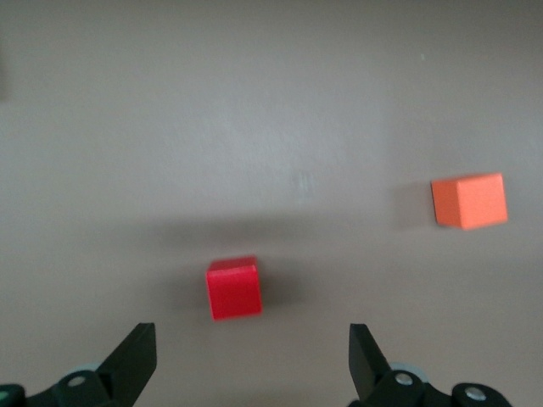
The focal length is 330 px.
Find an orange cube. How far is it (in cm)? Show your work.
Location: (468, 203)
Opposite edges: (466, 176), (473, 228)
Span in pixels = sqrt((473 - 466)^2 + (228 - 176)^2) = 52 px
Actual span ≈ 5.3 cm
Depth = focal length * actual span / span in pixels = 330 * 5.3 / 52 = 33.6 cm
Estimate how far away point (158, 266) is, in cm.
35.6
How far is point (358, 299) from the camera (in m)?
0.378
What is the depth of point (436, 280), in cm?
38.4
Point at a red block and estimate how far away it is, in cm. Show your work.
Location: (231, 277)
Opposite edges: (229, 259), (237, 316)
Span in pixels = sqrt((237 - 229)^2 + (316 - 259)^2) = 58 px
Actual span ≈ 5.8 cm
Depth = focal length * actual span / span in pixels = 330 * 5.8 / 58 = 33.0 cm
